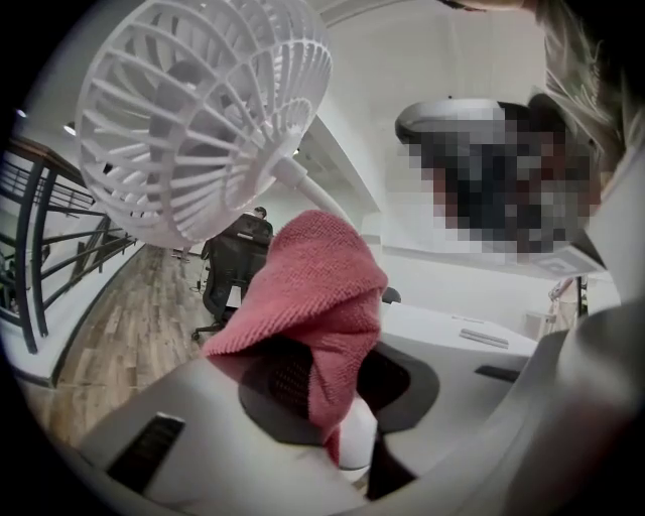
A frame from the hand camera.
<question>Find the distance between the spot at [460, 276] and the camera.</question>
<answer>About 2.132 m</answer>
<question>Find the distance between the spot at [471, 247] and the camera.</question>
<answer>About 2.039 m</answer>
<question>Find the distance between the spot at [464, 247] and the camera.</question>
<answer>About 2.100 m</answer>
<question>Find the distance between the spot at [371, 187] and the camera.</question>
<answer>About 2.219 m</answer>
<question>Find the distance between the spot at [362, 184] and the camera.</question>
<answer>About 2.062 m</answer>
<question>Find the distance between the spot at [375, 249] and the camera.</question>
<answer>About 2.809 m</answer>
